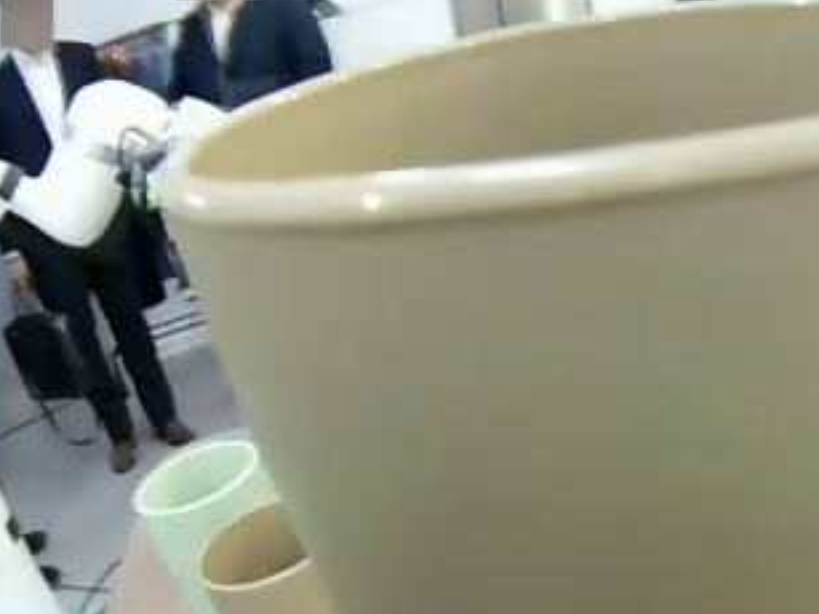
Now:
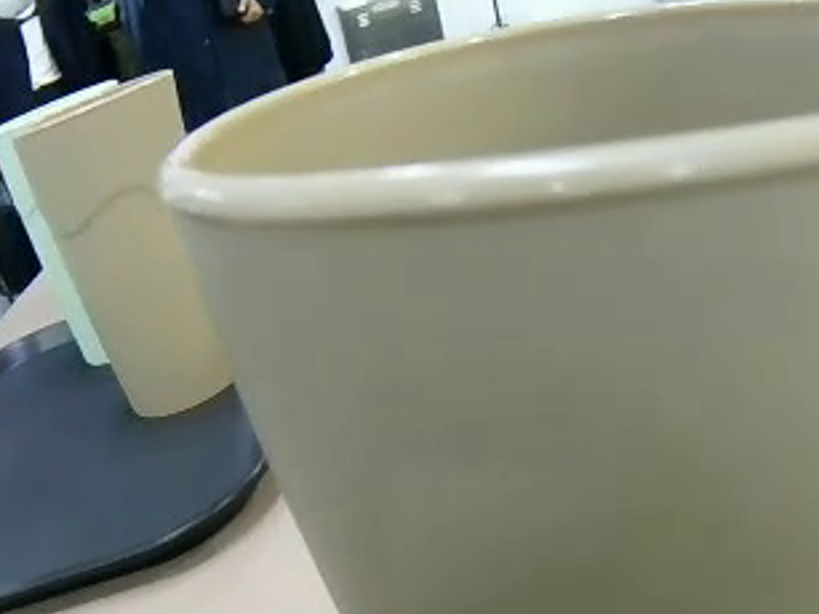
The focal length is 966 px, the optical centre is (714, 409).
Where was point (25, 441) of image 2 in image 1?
out of view
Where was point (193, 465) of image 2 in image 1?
out of view
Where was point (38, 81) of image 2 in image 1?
hidden
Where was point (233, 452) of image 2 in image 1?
out of view
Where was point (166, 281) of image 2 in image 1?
out of view
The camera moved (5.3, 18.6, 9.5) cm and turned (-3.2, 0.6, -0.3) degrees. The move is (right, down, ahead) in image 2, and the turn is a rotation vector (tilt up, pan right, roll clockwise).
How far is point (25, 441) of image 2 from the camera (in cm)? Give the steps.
Match in image 1: out of view, so can't triangulate
Depth by eye ≈ 42.8 cm
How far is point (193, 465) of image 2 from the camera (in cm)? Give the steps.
Match in image 1: out of view, so can't triangulate
Depth by eye ≈ 37.4 cm
